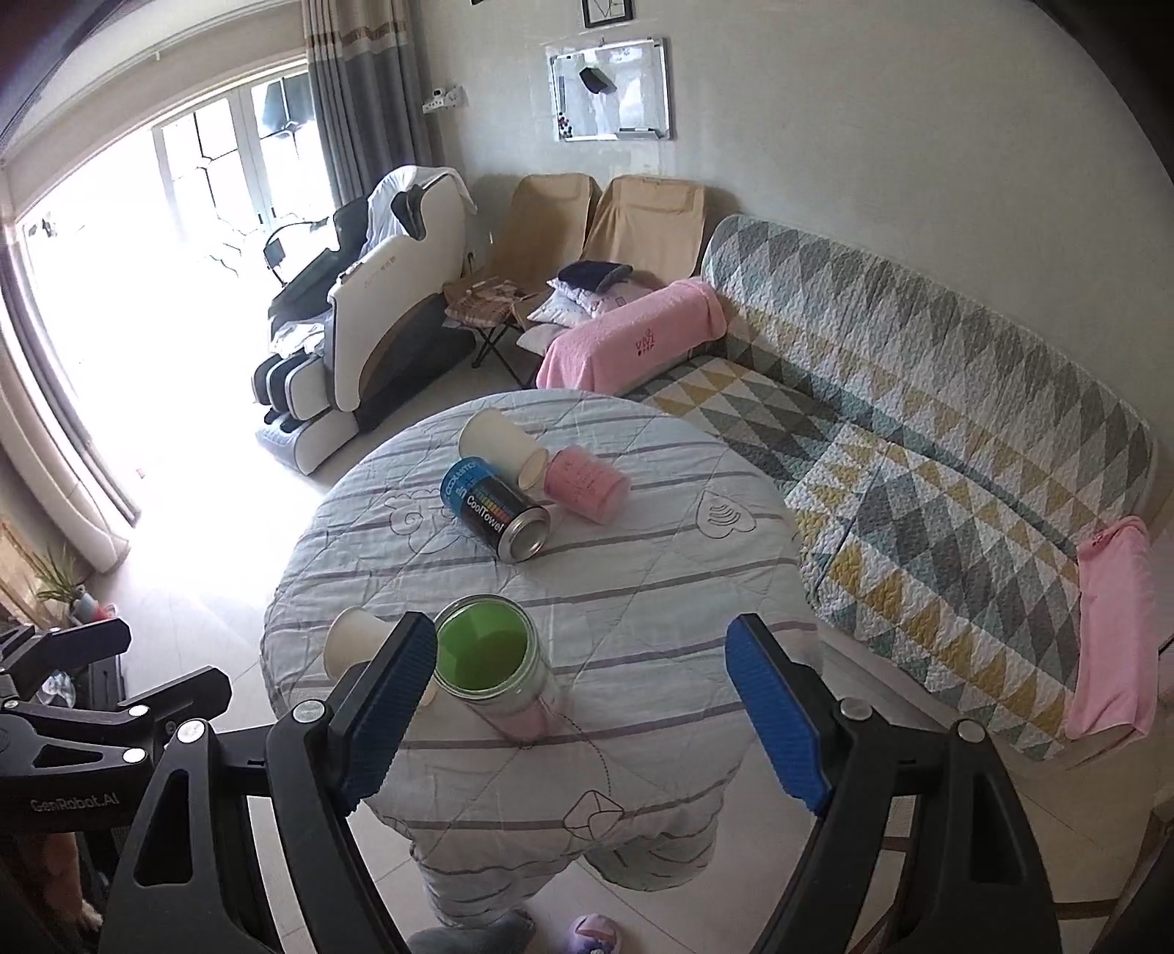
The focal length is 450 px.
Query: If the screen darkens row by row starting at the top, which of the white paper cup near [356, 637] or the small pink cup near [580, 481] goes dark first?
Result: the small pink cup
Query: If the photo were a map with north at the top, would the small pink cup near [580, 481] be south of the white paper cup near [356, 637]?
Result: no
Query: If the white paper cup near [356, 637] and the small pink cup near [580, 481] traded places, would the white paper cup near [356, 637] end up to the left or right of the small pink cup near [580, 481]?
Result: right
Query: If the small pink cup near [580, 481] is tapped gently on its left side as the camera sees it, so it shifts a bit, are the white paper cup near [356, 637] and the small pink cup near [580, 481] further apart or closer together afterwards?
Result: further apart
